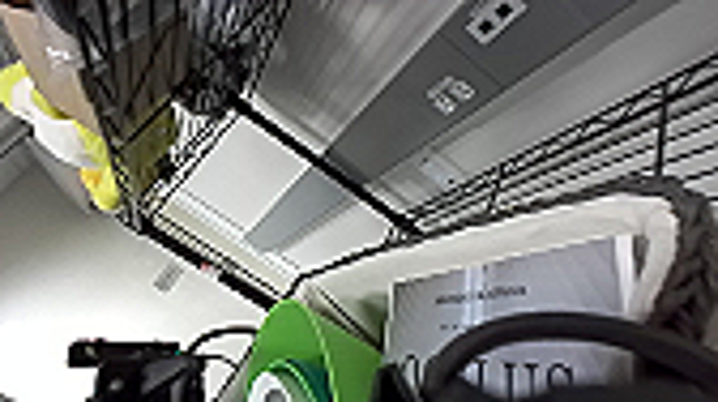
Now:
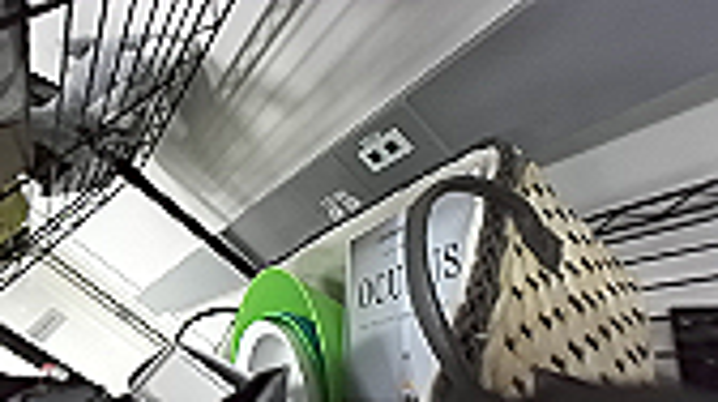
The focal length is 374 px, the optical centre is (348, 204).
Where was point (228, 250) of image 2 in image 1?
[333, 169]
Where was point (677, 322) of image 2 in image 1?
out of view
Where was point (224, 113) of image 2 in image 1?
[323, 24]
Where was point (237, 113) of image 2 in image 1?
[335, 21]
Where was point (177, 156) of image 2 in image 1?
[278, 83]
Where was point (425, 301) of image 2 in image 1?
moved
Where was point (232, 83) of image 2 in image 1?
out of view
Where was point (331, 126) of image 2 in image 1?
[433, 11]
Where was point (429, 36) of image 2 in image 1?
out of view
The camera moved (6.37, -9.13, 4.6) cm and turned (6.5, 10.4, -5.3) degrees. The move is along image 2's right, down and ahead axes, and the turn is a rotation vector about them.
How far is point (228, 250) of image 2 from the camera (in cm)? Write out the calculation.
Same point in image 1: (333, 169)
Lens distortion: small
Corrected for the turn = (333, 169) rotated by (-6.5, -10.4, 5.3) degrees = (265, 207)
Disparity in y = 207 - 250 = -43 px
Pixels from centre = 207 - 204 = 3 px
Depth = (focal length × move down - pixels from centre × move ahead) / disparity = (374 × (-9.13) - 3 × 4.6) / (-43) = (-3414.62 - 13.8) / (-43) = -3428.42 / (-43) = 79.7 cm
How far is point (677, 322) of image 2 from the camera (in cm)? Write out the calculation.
Same point in image 1: out of view, so can't triangulate
Depth ≈ 46.5 cm
